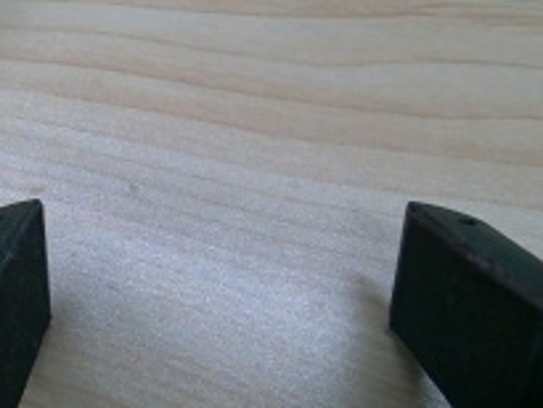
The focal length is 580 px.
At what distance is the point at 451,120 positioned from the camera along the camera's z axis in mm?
137

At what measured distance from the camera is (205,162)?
12.1cm

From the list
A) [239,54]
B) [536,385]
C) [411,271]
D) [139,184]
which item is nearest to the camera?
[536,385]

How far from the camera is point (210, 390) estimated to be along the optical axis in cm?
9.7

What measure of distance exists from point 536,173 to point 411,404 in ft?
0.196

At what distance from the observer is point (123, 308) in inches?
4.01

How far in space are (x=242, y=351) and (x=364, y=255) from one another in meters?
0.031

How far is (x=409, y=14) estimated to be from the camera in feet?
0.502

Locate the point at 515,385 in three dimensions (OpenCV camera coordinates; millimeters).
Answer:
(27, 20, 69)

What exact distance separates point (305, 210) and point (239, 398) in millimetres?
40

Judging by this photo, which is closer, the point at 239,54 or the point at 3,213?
the point at 3,213

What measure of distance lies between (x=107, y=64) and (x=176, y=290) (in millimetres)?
59

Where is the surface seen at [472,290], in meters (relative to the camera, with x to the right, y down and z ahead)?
(0.025, 0.011, 0.077)

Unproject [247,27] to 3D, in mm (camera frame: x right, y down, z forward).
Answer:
(-6, -43, 143)

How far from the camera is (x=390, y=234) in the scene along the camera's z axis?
0.118m

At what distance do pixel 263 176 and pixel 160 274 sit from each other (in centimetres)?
3.1

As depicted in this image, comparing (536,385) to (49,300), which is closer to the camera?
(536,385)

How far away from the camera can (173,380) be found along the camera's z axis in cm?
9.7

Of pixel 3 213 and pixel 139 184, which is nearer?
pixel 3 213

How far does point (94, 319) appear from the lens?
0.328ft

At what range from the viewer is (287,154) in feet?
0.411

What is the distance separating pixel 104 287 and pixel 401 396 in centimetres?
5.5

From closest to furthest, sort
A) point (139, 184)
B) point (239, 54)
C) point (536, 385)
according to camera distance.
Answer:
point (536, 385)
point (139, 184)
point (239, 54)
